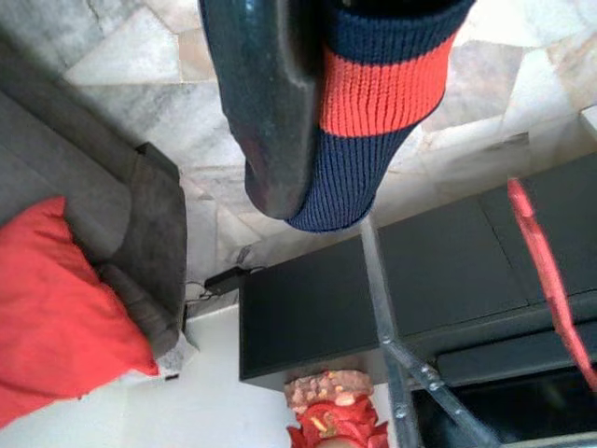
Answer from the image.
estimated depth of the point at (519, 118) (mm): 1040
measured distance the point at (519, 118) to the point at (110, 211) (mm): 1068
the point at (217, 239) camera distance (mm): 1371
camera depth of the point at (60, 259) (mm): 595
the point at (50, 394)/the point at (481, 355) farther from lens: point at (481, 355)
